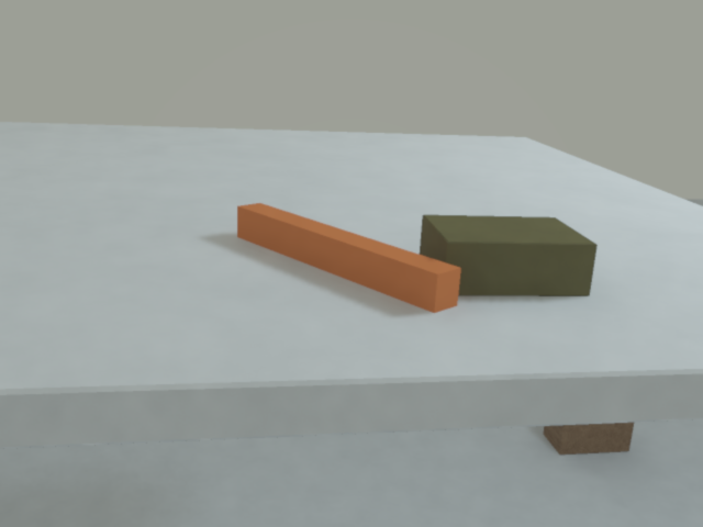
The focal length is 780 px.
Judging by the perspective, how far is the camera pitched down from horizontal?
17 deg
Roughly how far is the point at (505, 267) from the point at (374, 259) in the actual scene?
8.4 cm
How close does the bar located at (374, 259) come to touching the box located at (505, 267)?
0.6 cm
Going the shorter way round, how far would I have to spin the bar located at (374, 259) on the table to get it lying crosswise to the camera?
46 deg
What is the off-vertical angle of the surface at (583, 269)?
0 deg
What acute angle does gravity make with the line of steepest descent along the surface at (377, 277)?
0 deg
